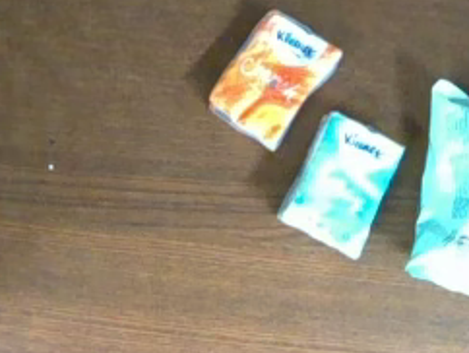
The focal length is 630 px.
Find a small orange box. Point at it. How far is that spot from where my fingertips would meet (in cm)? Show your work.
Where the fingertips would meet: at (211, 331), depth ≈ 9.5 cm
Small orange box: at (281, 66), depth ≈ 39.5 cm
Forward = object depth − fingertip depth = 39.5 − 9.5 = 30.0 cm
Right of the fingertips ≈ 4.1 cm
Down from the fingertips ≈ -6.0 cm
Total distance = √(forward² + right² + down²) = √(30.0² + 4.1² + (-6.0)²) = 30.9 cm
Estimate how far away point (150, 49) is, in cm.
42.2
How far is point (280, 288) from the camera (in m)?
0.39
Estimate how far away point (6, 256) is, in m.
0.39
